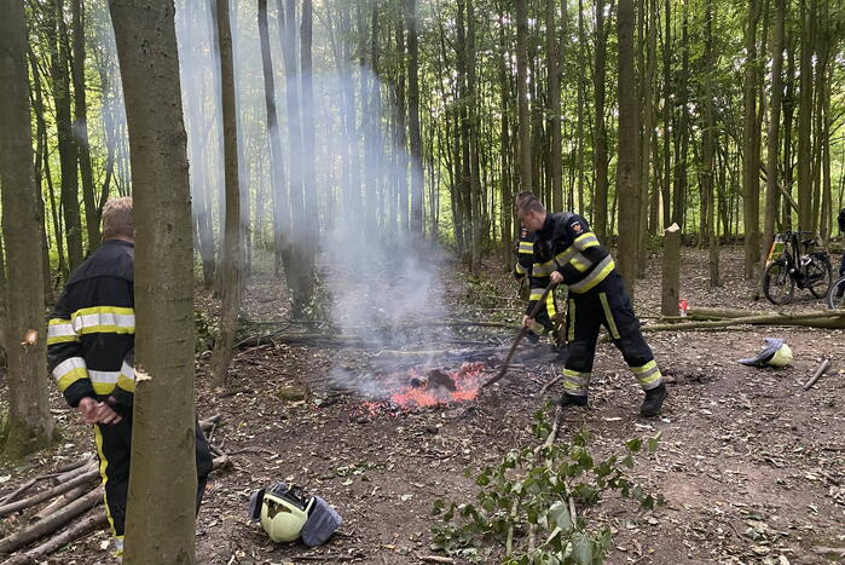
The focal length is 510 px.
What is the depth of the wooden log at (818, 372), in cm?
495.3
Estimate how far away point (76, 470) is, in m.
3.889
